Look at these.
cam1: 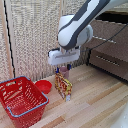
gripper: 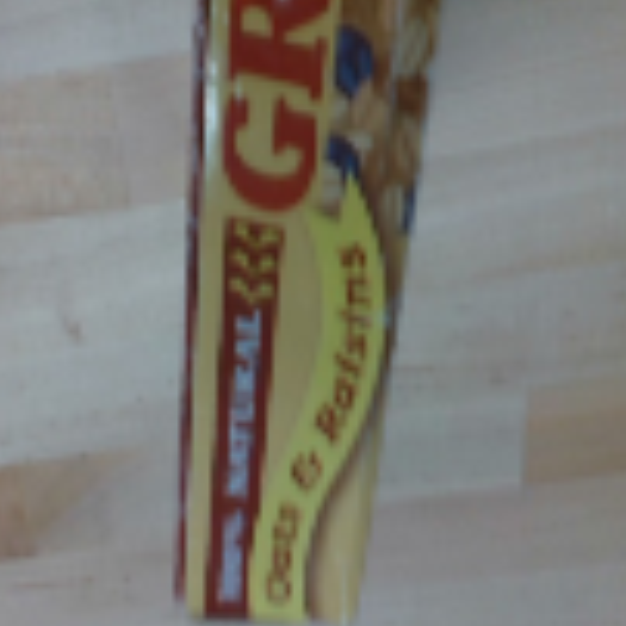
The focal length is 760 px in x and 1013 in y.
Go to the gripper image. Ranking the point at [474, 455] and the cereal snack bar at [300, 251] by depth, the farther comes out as the point at [474, 455].
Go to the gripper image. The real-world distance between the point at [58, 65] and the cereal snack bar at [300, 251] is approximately 5 inches.
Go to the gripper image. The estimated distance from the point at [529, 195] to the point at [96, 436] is 7 inches.
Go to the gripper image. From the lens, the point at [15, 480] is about 12 inches away.
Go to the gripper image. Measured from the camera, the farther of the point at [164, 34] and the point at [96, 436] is the point at [96, 436].
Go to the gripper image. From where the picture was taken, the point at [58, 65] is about 9 inches away.
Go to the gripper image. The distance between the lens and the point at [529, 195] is 10 inches.
